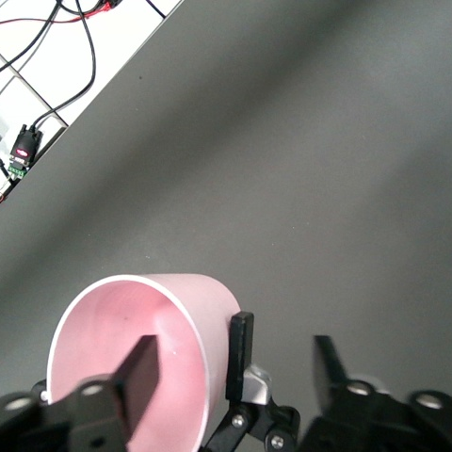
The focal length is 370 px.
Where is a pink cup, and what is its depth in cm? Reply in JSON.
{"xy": [187, 310], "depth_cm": 13.7}
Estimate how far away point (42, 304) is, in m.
0.631
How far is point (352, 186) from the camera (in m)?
0.555
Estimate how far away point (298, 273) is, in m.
0.578
